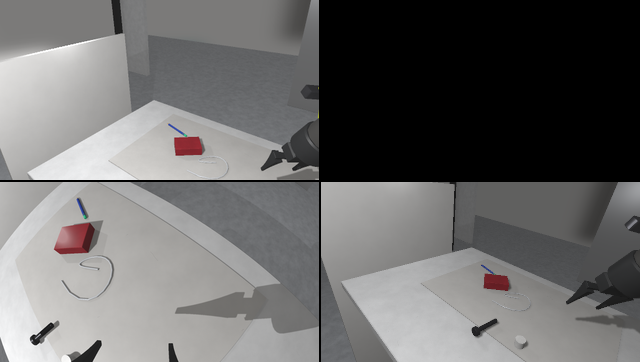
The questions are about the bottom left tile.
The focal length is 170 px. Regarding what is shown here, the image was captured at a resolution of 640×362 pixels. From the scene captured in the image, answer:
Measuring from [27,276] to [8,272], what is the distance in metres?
0.126

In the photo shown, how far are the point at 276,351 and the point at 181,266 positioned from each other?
0.766 ft

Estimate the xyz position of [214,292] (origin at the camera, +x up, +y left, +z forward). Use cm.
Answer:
(-3.4, -9.3, 26.7)

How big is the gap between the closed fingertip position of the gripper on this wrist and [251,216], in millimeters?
1493

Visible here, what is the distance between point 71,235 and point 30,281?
17.3 cm

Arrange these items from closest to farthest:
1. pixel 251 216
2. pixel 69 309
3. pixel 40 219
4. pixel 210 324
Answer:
pixel 210 324 < pixel 69 309 < pixel 40 219 < pixel 251 216

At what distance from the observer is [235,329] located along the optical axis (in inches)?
9.43

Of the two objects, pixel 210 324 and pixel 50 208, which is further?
pixel 50 208

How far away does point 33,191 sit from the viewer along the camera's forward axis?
53.1 cm

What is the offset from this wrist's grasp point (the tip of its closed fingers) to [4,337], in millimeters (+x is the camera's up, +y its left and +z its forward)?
(-101, 408, 120)

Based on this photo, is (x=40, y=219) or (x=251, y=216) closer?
(x=40, y=219)

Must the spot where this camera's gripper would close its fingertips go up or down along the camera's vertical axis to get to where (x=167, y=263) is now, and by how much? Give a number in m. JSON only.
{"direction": "up", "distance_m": 0.099}

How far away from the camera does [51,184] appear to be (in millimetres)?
583

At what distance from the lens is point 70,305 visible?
0.296m

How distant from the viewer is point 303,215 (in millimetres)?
1194

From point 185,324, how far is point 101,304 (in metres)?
0.152

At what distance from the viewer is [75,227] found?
0.334 meters

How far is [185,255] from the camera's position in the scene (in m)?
0.299

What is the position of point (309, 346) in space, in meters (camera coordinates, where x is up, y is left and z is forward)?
(-0.142, -0.286, 0.199)

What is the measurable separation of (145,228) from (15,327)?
1.377 ft

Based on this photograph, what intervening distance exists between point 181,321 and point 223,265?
12.4 cm

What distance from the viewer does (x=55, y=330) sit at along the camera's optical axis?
28.1 centimetres

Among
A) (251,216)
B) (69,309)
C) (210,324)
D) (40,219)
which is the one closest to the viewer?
(210,324)

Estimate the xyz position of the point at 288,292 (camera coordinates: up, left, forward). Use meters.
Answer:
(-0.039, -0.243, 0.246)

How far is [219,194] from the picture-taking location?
1.397 metres

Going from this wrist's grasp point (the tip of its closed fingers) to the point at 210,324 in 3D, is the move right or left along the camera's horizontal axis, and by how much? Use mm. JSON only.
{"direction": "right", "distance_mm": 112}
